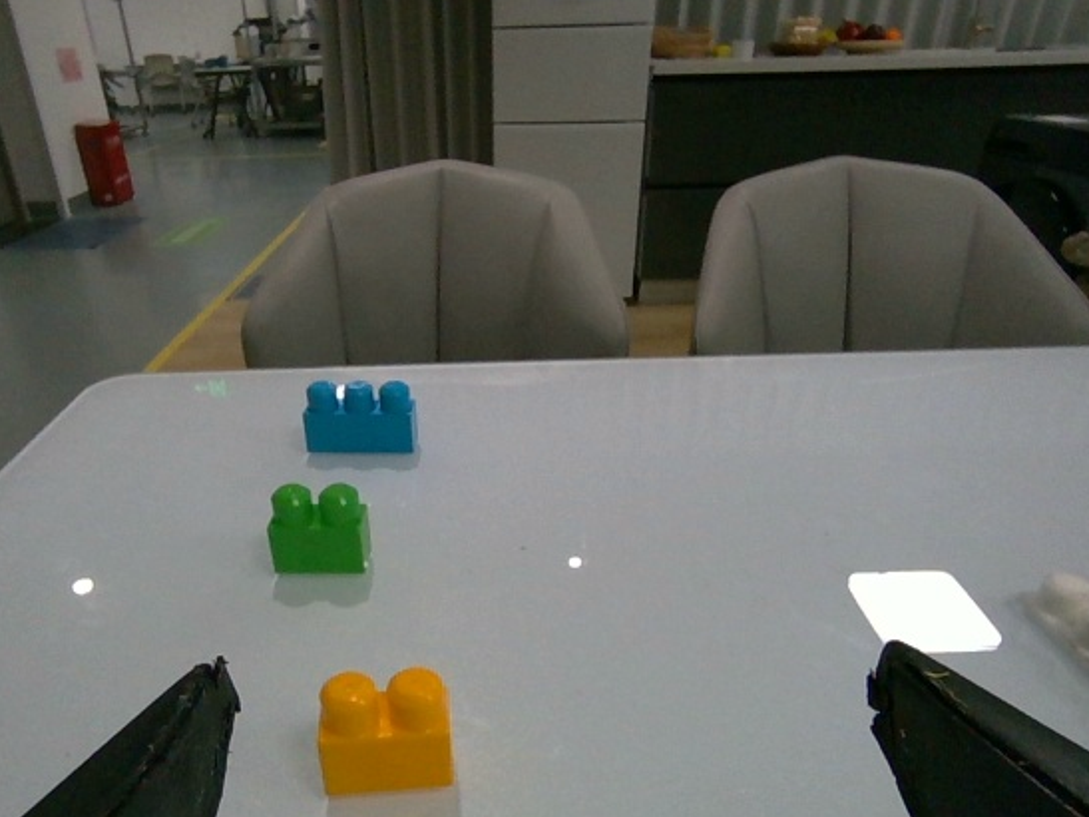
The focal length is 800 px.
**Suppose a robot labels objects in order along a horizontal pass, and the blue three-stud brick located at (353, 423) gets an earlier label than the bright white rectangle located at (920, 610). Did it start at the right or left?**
left

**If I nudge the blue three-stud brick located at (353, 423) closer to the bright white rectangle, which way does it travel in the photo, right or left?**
right

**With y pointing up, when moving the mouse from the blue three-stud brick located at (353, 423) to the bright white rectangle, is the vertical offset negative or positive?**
negative

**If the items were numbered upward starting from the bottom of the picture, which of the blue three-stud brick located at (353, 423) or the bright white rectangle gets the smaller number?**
the bright white rectangle

